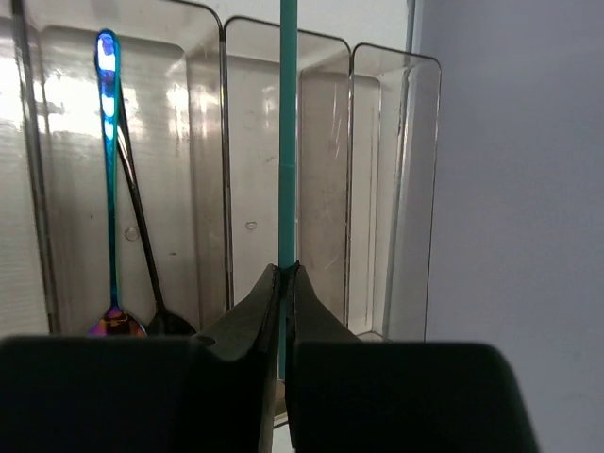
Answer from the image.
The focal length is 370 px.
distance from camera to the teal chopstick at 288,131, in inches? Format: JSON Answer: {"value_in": 4.8}
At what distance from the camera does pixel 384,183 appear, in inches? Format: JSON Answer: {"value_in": 12.7}
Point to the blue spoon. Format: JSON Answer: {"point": [109, 142]}
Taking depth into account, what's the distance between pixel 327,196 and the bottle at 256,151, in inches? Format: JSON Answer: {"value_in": null}
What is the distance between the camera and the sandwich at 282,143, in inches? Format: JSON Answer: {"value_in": null}
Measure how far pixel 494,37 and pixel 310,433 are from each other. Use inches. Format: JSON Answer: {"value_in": 14.5}
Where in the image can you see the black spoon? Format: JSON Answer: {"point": [145, 245]}
